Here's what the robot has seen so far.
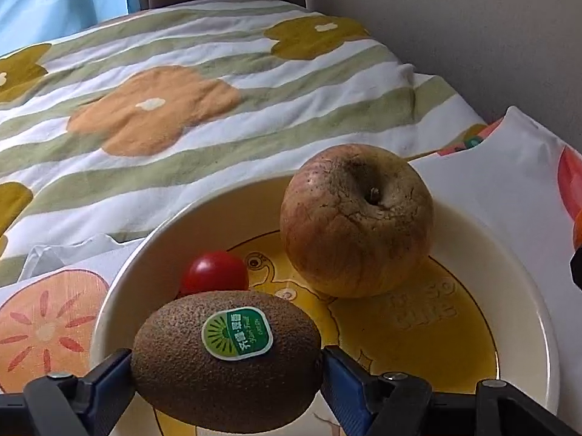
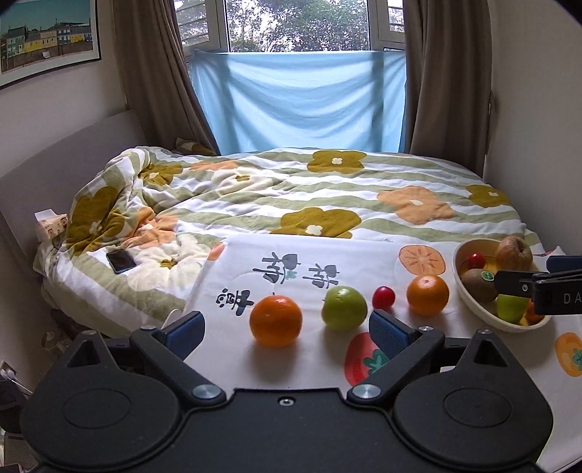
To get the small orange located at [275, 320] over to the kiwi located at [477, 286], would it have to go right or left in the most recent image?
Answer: right
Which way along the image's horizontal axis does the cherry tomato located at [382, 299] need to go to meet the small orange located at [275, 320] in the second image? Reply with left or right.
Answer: left
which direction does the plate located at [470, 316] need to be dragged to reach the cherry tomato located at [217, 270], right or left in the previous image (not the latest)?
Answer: left
